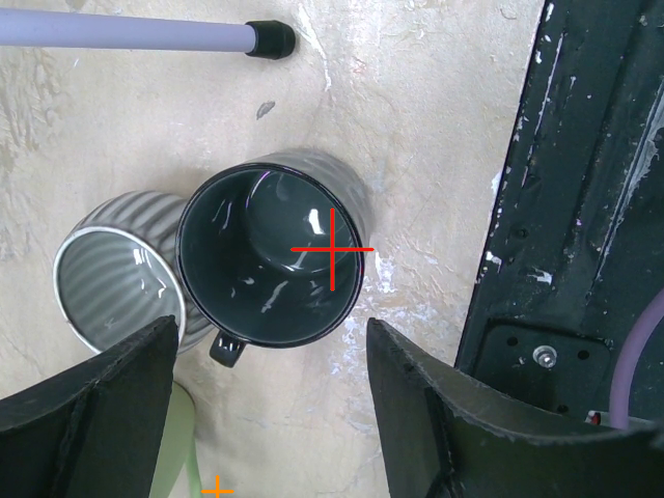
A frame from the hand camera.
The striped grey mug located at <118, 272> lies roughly 18.8 centimeters from the fingertips.
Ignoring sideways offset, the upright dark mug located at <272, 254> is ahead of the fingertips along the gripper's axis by 11.1 centimeters.
